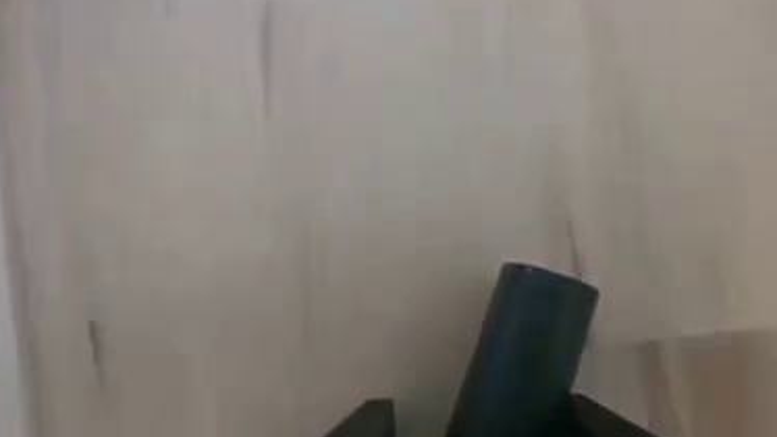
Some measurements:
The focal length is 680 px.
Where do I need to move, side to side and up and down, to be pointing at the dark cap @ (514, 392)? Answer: Shift 0.3 centimeters right and 1.0 centimeters up.
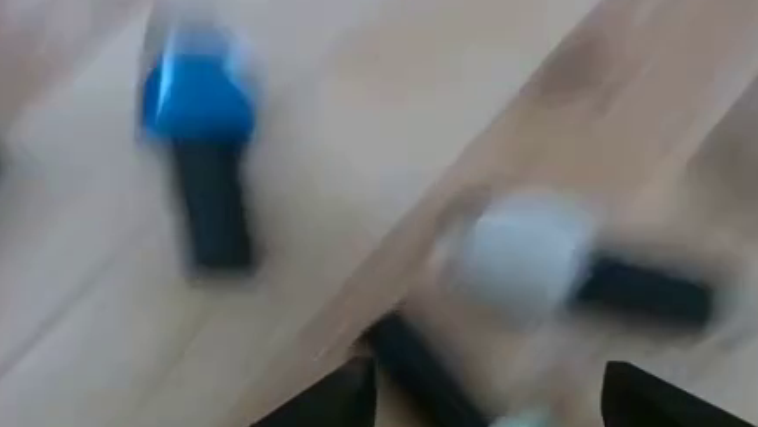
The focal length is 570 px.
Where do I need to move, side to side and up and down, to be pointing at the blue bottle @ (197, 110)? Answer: Shift 6.2 centimeters left and 4.9 centimeters up.
